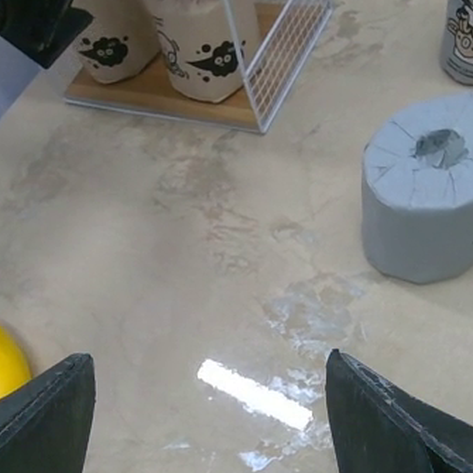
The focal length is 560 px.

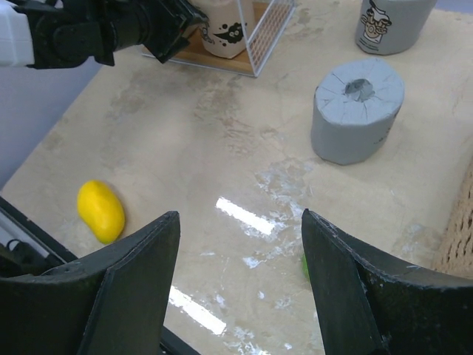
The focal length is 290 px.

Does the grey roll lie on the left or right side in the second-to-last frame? right
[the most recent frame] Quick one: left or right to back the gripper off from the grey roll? left
